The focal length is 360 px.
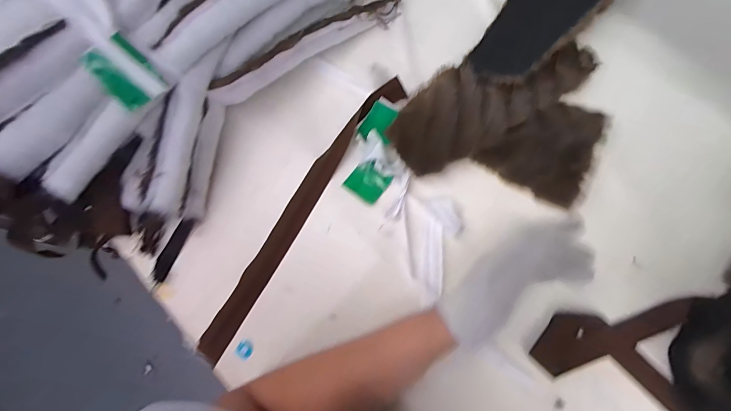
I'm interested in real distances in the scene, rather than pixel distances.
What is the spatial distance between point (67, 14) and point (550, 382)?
1.889ft

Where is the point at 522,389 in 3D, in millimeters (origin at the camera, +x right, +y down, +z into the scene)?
(163, 191, 374)

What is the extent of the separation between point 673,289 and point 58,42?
64.6cm

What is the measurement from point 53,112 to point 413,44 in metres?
0.408

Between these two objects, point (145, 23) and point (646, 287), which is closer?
point (145, 23)

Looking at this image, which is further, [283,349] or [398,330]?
[283,349]

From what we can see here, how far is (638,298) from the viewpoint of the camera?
381 millimetres

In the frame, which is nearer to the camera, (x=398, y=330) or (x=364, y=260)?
(x=398, y=330)

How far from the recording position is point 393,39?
1.577ft

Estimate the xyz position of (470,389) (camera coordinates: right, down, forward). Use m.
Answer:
(0.110, 0.193, 0.376)

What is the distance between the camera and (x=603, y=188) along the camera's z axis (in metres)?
0.411

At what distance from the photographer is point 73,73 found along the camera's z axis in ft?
1.105

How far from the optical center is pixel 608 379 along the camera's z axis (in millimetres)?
368

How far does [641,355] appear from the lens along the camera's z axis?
0.372m

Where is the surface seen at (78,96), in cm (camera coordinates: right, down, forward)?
(-27.4, -10.4, 34.4)

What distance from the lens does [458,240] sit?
0.412 metres

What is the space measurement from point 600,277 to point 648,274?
0.165 ft

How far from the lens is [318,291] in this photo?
405mm

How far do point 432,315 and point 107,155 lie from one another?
1.179 ft

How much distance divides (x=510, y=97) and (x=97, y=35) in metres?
0.416

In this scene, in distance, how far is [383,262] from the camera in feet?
1.343
